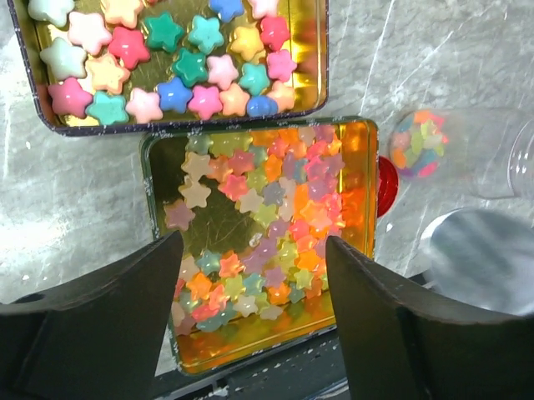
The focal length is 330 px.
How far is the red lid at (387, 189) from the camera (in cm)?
33.0
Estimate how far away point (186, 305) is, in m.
0.260
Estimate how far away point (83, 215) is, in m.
0.225
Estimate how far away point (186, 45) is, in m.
0.215
